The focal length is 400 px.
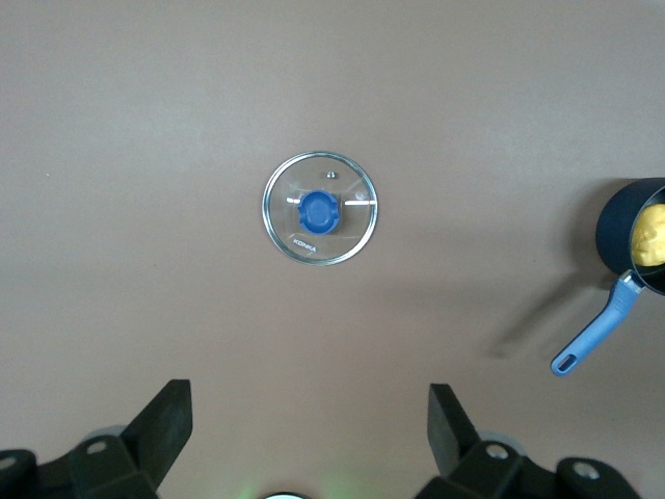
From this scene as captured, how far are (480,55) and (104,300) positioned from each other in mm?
687

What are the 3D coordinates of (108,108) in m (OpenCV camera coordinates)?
(-0.334, -0.214, 0.587)

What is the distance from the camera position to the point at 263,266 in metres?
0.633

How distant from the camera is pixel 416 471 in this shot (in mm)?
702

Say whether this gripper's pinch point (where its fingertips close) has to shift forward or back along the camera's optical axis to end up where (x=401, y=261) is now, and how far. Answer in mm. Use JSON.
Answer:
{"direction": "forward", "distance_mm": 467}

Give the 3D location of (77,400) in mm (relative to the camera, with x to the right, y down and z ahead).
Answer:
(-439, 249, 677)

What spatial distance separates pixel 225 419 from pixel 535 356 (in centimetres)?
53.0

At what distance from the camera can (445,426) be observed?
0.124m

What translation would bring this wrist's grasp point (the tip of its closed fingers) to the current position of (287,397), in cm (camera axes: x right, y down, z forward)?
(-7.1, 17.9, 51.2)

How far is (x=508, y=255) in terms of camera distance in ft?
2.062

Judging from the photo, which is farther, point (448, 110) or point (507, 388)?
point (507, 388)

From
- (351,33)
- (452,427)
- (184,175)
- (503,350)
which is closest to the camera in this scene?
(452,427)

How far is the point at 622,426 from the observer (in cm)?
68.5

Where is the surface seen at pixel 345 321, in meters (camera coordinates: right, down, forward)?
(0.016, 0.109, 0.650)

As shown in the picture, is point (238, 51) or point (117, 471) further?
point (238, 51)

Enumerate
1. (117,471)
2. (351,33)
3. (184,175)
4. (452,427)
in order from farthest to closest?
(184,175) > (351,33) > (452,427) > (117,471)

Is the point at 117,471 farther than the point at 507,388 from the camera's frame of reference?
No

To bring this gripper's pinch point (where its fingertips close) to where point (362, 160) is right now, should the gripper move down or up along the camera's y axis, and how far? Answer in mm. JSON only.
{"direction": "up", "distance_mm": 202}

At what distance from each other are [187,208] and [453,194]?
1.334 ft

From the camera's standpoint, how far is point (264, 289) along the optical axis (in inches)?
25.20

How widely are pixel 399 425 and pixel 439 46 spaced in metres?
0.602

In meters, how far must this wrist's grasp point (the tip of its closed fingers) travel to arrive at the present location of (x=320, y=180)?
0.475

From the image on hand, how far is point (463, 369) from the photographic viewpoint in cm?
66.6

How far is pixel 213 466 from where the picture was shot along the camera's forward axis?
70.1 cm

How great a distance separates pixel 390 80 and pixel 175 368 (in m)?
0.567

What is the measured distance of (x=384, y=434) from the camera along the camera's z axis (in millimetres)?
688

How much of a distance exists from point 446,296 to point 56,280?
622mm
